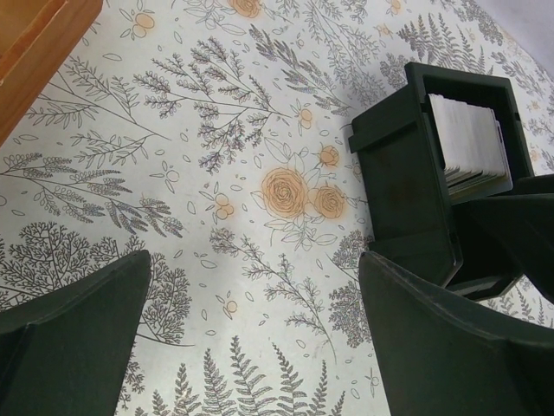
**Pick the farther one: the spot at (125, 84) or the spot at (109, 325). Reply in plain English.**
Of the spot at (125, 84) and the spot at (109, 325), the more remote from the camera is the spot at (125, 84).

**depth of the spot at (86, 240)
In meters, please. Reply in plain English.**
The spot at (86, 240) lies at roughly 0.211 metres from the camera.

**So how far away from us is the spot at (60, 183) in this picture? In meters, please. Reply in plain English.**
The distance between the camera and the spot at (60, 183) comes out to 0.211 metres.

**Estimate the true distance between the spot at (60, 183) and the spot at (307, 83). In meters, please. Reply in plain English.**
The direct distance between the spot at (60, 183) and the spot at (307, 83) works out to 0.206 metres.

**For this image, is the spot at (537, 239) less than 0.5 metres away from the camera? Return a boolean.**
True

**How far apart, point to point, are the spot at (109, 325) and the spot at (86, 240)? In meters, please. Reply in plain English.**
Measured point to point, the spot at (109, 325) and the spot at (86, 240) are 0.122 metres apart.

